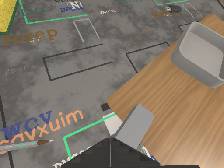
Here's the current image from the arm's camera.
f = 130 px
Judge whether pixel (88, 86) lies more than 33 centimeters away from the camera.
Nope.
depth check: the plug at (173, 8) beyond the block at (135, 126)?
Yep.
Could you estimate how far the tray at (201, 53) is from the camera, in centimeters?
It's roughly 28.7 centimeters from the lens.
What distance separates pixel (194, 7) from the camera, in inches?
14.7 inches.
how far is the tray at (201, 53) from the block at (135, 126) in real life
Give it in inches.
My estimate is 9.6 inches.
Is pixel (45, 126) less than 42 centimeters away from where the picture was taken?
Yep.
